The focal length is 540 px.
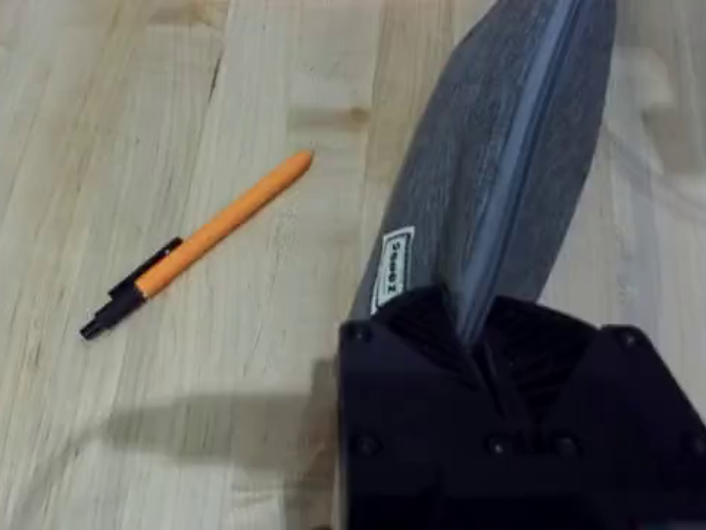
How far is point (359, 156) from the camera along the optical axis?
297mm

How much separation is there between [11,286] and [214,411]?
11.9 centimetres

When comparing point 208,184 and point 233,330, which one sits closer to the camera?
point 233,330

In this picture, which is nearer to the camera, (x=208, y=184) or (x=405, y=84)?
(x=208, y=184)

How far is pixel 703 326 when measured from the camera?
0.922 feet

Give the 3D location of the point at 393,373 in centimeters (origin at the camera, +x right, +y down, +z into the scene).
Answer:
(1.0, 2.8, 14.0)

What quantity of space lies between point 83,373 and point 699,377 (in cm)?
29.9

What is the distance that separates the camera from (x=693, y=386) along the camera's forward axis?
270mm

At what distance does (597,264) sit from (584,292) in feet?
0.059

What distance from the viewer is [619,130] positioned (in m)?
0.316

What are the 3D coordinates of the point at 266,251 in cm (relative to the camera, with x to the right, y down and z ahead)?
(-4.4, -0.7, 27.4)

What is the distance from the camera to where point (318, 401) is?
0.252m

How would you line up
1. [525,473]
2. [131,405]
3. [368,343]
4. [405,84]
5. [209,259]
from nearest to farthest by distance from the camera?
[525,473] < [368,343] < [131,405] < [209,259] < [405,84]

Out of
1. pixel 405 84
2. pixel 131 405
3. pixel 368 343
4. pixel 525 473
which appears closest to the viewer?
pixel 525 473

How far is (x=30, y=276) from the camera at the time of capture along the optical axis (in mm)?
260

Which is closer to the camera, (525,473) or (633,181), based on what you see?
(525,473)

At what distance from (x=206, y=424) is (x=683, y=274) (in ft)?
0.836

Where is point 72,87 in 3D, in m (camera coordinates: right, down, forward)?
(-0.158, -0.100, 0.296)

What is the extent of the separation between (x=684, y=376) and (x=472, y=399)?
0.644 feet

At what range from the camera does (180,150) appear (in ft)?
0.948

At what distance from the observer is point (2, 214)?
0.269m

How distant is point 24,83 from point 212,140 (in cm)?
11.3

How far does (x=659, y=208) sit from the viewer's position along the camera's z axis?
0.989 ft
